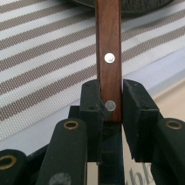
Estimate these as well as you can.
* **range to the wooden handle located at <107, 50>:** 105 mm
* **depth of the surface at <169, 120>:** 76 mm
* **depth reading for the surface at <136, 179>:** 150 mm
